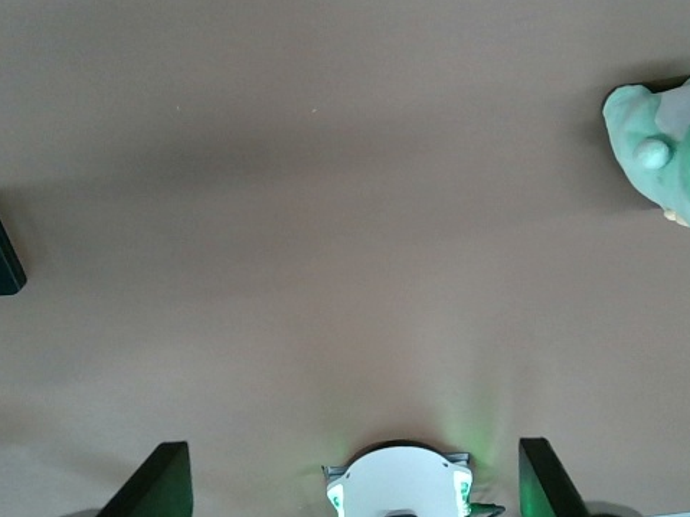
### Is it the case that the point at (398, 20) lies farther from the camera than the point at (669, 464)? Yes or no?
No.

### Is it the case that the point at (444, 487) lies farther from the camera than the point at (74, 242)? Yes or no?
Yes.

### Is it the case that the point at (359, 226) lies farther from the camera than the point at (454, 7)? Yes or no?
Yes.

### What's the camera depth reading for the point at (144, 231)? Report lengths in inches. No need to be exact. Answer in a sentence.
Relative to the camera, the point at (144, 231) sits at a depth of 21 in.

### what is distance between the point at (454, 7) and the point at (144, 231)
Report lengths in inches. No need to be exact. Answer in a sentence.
A straight line from the point at (454, 7) to the point at (144, 231) would be 13 in long.

